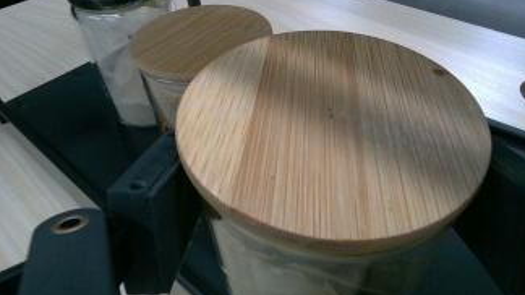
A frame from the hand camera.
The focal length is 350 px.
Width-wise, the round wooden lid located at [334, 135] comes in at 64 mm.
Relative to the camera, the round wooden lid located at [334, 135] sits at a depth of 73 mm.
